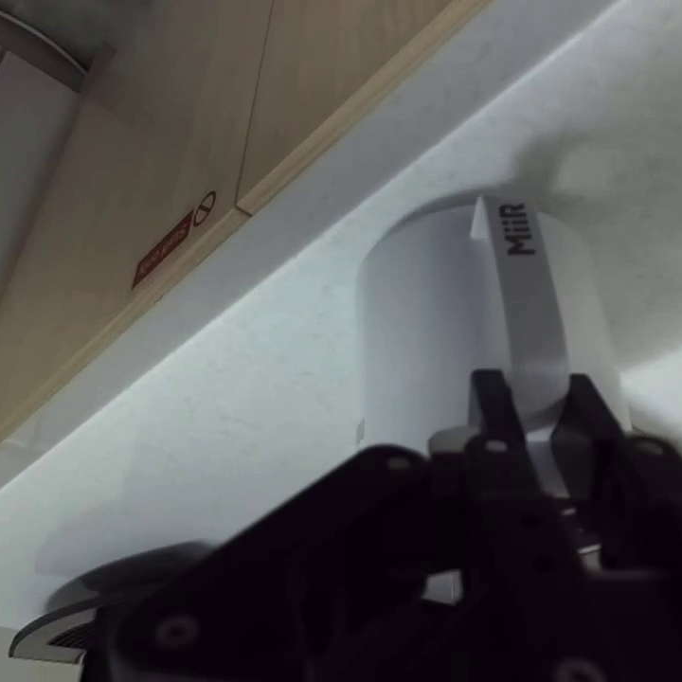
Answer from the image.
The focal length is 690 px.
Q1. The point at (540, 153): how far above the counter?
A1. Approximately 0.0 centimeters

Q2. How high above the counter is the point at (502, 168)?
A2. Approximately 0.0 centimeters

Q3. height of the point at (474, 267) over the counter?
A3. Approximately 3.7 centimeters

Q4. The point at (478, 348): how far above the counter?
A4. Approximately 6.4 centimeters

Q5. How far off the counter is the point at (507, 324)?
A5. Approximately 6.7 centimeters

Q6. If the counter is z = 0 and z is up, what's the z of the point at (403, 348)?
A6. Approximately 5.5 centimeters

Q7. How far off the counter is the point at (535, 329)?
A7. Approximately 6.9 centimeters

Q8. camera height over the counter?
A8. Approximately 16.9 centimeters

